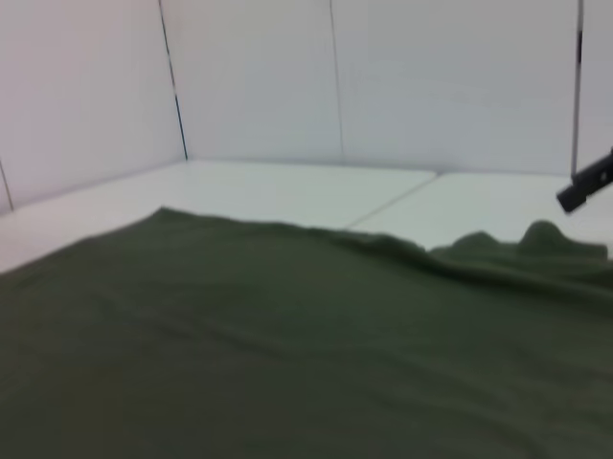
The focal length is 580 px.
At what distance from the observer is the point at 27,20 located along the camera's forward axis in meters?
0.93

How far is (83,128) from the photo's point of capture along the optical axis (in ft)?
3.38

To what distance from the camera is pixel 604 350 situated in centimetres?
38.9

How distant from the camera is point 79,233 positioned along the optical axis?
77.3 cm

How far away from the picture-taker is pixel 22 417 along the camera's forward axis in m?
0.38

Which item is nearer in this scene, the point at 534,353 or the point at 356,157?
the point at 534,353

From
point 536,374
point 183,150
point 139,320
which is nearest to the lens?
point 536,374

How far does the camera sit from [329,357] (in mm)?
413

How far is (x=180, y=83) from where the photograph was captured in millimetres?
1159

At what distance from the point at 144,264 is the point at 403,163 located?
1.643ft

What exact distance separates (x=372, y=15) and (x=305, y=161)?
0.915 feet

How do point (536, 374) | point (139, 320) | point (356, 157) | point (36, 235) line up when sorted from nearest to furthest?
1. point (536, 374)
2. point (139, 320)
3. point (36, 235)
4. point (356, 157)

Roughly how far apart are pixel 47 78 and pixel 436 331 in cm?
81.1

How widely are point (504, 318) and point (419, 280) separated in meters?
0.10

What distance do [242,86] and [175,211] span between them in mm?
379

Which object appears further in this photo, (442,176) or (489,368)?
(442,176)

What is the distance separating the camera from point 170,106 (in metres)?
1.17

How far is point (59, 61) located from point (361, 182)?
21.38 inches

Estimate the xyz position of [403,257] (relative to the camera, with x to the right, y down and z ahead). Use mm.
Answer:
(102, 24, 572)

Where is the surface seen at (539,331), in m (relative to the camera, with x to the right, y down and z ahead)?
(0.171, 0.070, 0.420)

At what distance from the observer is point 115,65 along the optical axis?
106.1cm

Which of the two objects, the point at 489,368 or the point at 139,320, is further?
the point at 139,320

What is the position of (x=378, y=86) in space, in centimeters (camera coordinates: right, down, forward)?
(12.8, -23.8, 94.3)
